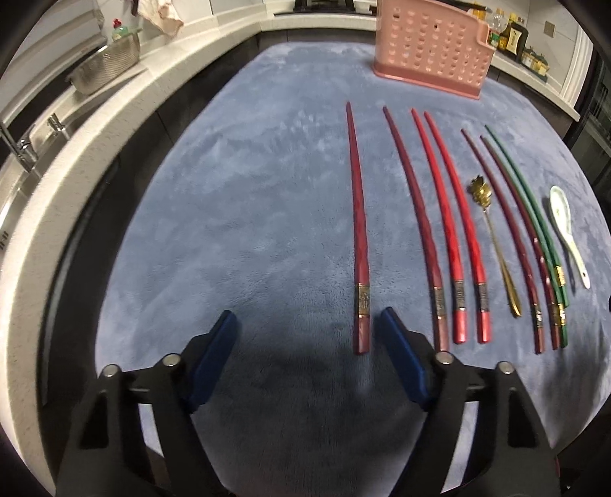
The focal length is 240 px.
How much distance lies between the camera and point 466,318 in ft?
0.384

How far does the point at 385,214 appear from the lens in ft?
0.509

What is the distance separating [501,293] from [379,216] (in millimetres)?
109

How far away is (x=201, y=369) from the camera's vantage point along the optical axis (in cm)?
7.0

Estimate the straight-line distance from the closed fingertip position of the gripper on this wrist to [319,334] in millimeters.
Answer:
16

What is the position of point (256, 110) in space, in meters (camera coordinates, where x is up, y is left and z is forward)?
(0.155, 0.056, 0.228)

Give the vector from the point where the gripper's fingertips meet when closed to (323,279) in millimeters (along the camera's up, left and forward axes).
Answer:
(16, -10, 7)

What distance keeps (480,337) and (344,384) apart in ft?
0.299

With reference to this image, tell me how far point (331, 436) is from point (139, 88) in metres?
0.398

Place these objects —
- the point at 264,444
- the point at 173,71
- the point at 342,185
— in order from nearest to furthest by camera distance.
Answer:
the point at 264,444 → the point at 342,185 → the point at 173,71

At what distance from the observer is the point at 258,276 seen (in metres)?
0.141

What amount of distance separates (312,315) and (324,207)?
2.90 inches

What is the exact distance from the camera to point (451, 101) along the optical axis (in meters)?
0.236

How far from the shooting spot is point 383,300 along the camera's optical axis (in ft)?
0.424

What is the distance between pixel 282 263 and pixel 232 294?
0.119 feet

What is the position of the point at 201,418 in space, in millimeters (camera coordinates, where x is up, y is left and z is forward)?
(-101, 62, 102)

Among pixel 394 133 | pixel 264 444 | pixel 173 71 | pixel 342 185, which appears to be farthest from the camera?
pixel 173 71

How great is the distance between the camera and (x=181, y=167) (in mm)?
195

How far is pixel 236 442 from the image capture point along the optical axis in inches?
3.77

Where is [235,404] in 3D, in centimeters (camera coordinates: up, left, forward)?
(-8.8, 4.0, 10.7)

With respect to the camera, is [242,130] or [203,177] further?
[242,130]

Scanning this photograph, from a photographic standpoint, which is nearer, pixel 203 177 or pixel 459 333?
pixel 459 333

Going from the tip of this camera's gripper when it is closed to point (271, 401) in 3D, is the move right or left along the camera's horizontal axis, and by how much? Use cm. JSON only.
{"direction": "left", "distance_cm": 1.9}

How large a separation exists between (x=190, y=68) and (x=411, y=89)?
0.341 m

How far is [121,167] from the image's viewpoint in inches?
7.91

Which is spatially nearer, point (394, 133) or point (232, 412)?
point (232, 412)

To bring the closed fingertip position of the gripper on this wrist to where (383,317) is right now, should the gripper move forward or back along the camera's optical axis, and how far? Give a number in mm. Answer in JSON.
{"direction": "back", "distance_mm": 19}
